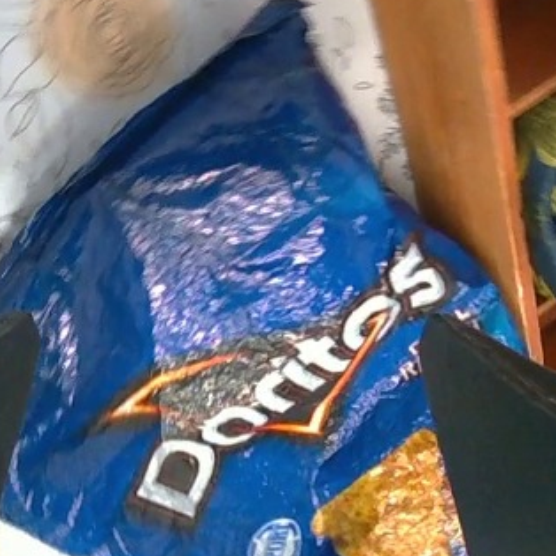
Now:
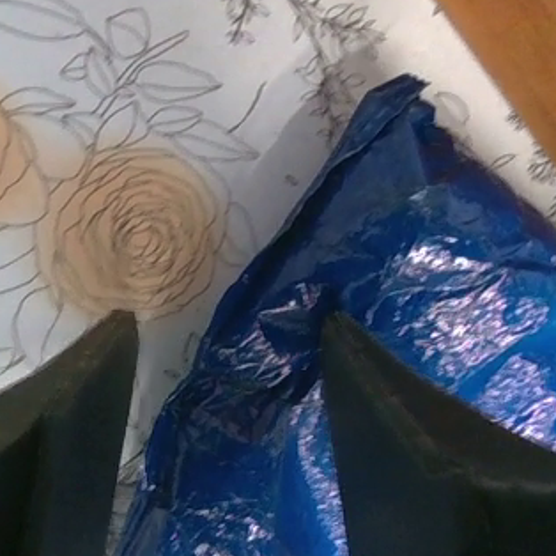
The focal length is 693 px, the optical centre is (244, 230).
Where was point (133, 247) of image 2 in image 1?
[105, 33]
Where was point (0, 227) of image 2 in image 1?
out of view
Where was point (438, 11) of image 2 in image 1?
out of view
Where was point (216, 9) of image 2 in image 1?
out of view
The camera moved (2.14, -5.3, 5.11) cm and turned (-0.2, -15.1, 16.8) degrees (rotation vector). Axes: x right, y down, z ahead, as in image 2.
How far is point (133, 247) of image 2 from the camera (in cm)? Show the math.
Match in image 1: (105, 33)
Lens distortion: small
Without the rotation = (105, 33) rotated by (0.2, 15.1, -16.8) degrees = (237, 57)
Parallax in y = 57 - 247 = -190 px
Pixels from centre = 57 - 230 = -173 px
Depth = (focal length * move down - pixels from centre * move ahead) / parallax = (693 * (-5.3) - (-173) * 5.11) / (-190) = (-3672.9 - (-884.03)) / (-190) = -2788.87 / (-190) = 14.7 cm
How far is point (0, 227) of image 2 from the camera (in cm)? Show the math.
Match in image 1: out of view, so can't triangulate
Estimated depth: about 13.7 cm
